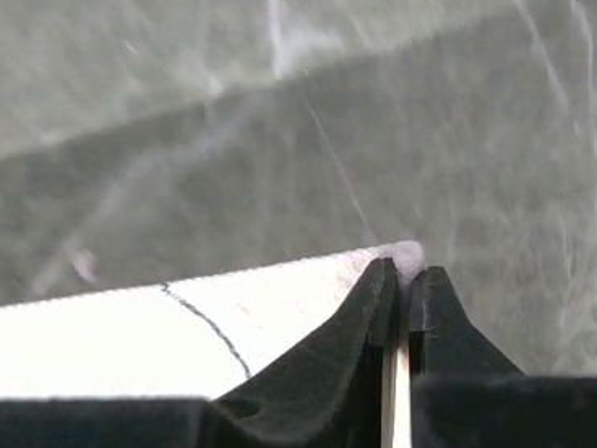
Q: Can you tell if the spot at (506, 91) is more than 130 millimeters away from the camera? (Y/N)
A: Y
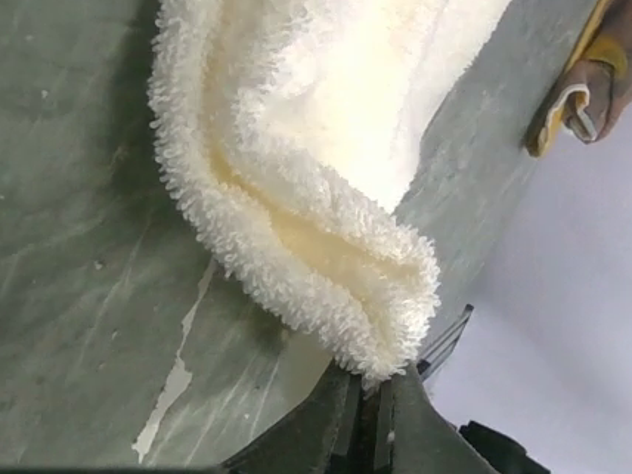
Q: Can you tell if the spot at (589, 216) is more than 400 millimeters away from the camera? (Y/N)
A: Y
